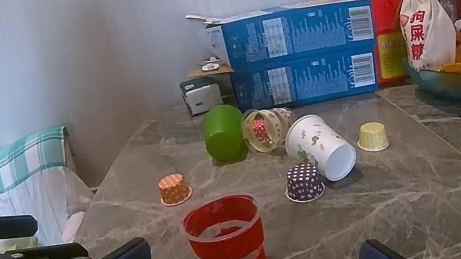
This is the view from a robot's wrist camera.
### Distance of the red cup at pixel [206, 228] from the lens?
Approx. 30.6 centimetres.

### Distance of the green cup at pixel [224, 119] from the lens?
Approx. 53.5 centimetres.

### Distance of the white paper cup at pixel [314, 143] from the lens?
Approx. 40.9 centimetres.

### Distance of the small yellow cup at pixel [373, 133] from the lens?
Approx. 45.1 centimetres.

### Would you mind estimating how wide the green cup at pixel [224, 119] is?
Approx. 6.1 centimetres.

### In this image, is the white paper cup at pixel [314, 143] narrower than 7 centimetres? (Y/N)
Y.

